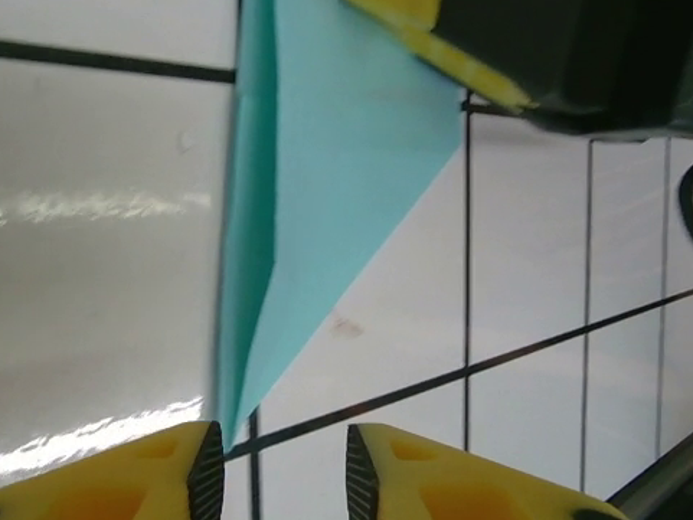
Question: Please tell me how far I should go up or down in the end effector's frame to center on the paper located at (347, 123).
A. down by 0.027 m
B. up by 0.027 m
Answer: B. up by 0.027 m

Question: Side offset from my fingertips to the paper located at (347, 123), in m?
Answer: Right by 0.020 m.

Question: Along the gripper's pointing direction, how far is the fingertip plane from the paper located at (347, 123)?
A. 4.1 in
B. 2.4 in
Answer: A. 4.1 in

